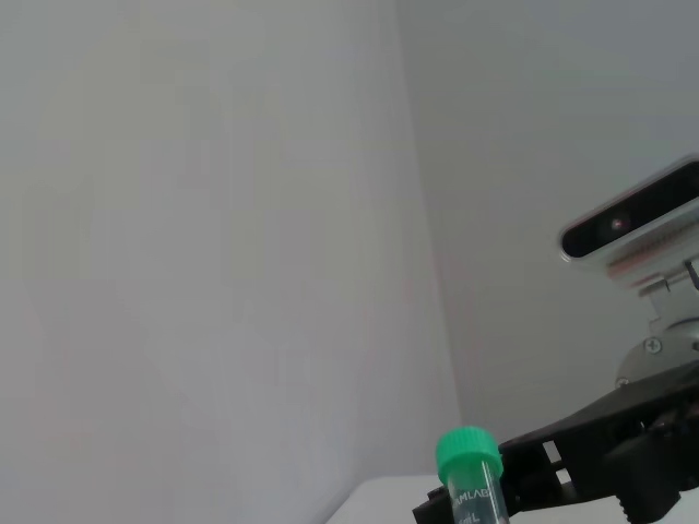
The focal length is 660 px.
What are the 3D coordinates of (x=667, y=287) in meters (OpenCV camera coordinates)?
(0.117, 0.008, 0.241)

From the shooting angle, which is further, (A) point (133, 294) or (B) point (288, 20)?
(B) point (288, 20)

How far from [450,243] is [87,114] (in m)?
0.61

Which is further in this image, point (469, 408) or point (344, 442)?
point (469, 408)

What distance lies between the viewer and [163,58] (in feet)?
1.86

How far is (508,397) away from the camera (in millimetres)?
972

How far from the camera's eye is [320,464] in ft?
2.24

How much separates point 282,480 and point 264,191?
0.28 metres

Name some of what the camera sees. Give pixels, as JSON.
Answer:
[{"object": "tube", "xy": [472, 480]}]

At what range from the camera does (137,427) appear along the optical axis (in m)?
0.49

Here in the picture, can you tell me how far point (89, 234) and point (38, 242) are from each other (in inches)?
1.63

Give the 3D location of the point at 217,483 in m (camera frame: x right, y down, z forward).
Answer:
(-0.102, 0.180, 0.552)

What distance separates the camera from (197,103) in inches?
23.49

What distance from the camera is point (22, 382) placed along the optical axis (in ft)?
1.36

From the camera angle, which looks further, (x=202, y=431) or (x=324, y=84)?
(x=324, y=84)

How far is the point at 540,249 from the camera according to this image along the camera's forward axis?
36.36 inches

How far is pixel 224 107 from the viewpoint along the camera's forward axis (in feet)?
2.06

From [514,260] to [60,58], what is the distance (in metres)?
0.66
